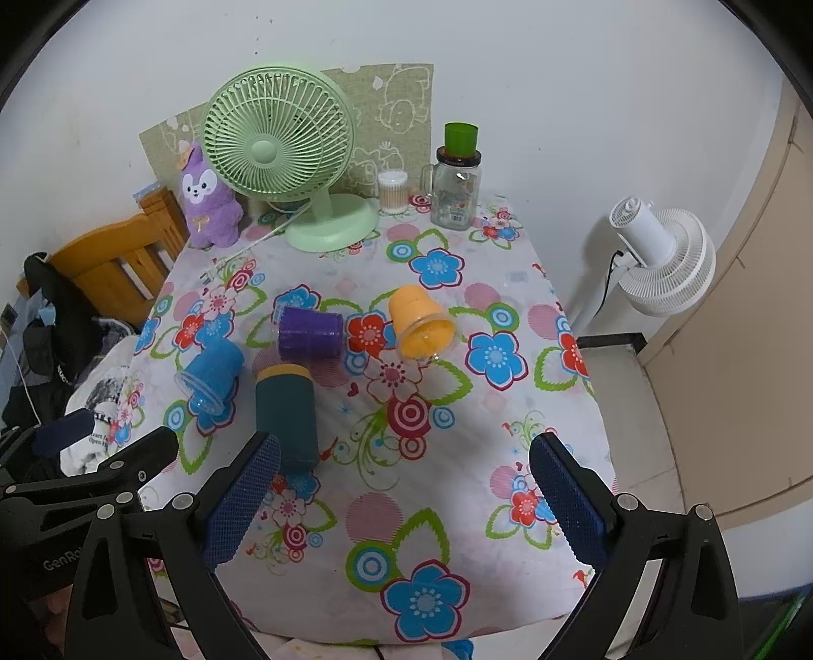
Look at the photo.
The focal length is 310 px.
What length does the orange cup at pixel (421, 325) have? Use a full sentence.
The longest measurement of the orange cup at pixel (421, 325) is around 9.2 cm.

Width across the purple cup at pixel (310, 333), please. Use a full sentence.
The purple cup at pixel (310, 333) has a width of 7.5 cm.

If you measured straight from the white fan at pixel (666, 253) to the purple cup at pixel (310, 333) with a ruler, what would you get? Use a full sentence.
The segment joining the white fan and the purple cup at pixel (310, 333) has a length of 73.1 cm.

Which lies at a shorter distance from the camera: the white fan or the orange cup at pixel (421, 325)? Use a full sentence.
Depth-wise, of the white fan and the orange cup at pixel (421, 325), the nearer is the orange cup.

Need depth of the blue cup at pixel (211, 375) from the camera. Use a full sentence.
In this image, the depth of the blue cup at pixel (211, 375) is roughly 31.5 cm.

